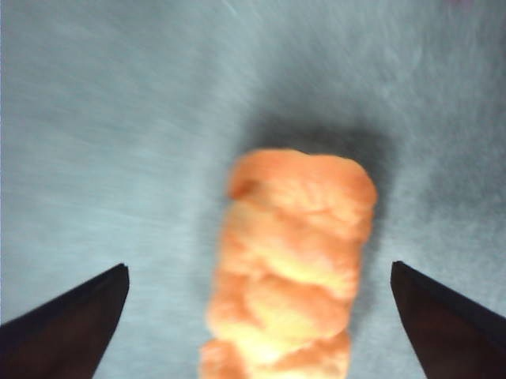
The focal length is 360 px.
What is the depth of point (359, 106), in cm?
15.3
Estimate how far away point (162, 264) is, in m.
0.18
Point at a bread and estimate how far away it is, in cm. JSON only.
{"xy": [288, 264], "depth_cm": 12.3}
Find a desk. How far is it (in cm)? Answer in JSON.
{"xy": [96, 118], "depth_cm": 18.4}
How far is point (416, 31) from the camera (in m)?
0.14
